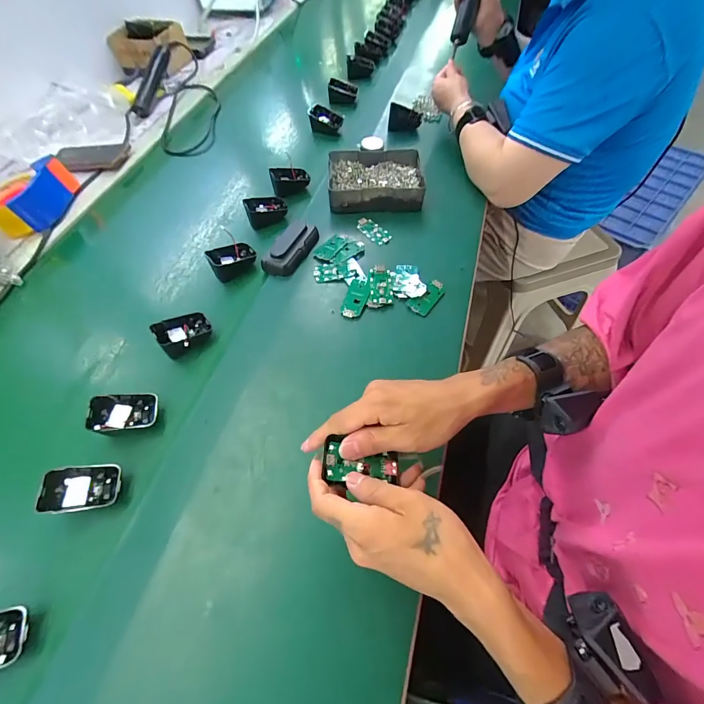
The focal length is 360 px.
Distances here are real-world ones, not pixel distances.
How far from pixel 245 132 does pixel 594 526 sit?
3.659ft

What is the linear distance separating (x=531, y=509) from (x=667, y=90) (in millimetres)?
605

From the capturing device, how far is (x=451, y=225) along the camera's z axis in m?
0.609

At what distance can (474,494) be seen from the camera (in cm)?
56.6

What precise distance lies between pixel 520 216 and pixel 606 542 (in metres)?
0.640

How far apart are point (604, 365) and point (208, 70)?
122.1cm

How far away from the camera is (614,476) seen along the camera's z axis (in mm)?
294

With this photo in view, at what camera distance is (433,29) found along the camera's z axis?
1.167m

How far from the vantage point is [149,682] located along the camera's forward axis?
315 millimetres

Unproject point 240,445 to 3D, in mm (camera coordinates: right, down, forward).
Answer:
(-125, 105, 410)

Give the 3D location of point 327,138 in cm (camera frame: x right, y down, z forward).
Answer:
(-5.5, -46.8, 79.8)

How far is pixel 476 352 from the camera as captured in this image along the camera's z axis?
0.953 m

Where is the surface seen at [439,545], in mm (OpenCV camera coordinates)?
(60, 133, 249)

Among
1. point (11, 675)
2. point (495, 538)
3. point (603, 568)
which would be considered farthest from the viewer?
point (495, 538)

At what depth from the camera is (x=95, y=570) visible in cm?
36.1

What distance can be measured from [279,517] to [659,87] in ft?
2.396

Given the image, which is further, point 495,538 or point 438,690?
point 495,538

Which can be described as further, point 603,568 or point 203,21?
point 203,21

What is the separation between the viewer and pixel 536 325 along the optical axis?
4.203ft

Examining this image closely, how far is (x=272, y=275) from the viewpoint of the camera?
0.556 metres

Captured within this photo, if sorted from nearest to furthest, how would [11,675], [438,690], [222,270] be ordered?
[11,675] < [438,690] < [222,270]

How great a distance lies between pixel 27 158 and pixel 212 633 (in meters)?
0.968

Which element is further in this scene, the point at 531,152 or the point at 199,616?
the point at 531,152
